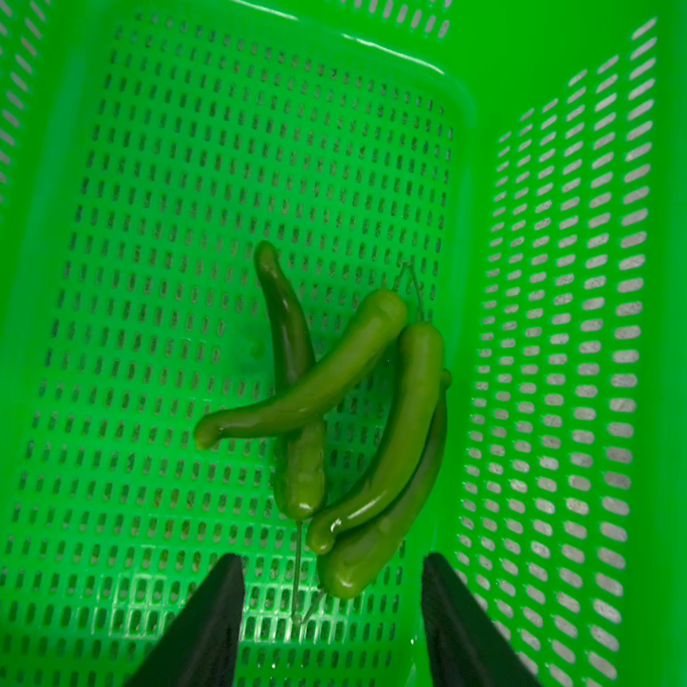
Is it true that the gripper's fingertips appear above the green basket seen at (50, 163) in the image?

no

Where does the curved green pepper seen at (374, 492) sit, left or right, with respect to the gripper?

right

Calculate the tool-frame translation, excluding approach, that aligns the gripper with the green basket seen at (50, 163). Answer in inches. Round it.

left: 5 in / up: 3 in

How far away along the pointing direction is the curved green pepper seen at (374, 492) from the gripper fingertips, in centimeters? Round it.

~5 cm

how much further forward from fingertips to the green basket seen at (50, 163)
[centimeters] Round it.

~11 cm

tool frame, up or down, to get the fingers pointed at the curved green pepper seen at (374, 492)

down

